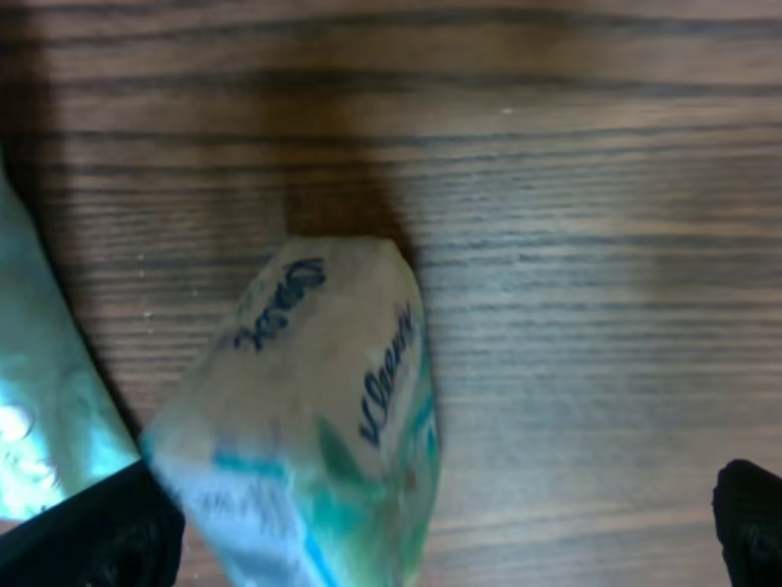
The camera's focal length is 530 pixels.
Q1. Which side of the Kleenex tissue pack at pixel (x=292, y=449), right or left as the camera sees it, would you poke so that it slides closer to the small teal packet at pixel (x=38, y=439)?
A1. Right.

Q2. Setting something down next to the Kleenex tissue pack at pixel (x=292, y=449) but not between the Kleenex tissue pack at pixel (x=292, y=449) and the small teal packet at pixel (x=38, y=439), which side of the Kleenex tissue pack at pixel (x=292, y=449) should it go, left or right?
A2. Right.

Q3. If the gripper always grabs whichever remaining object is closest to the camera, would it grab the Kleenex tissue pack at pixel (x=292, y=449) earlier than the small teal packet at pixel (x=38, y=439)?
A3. Yes.

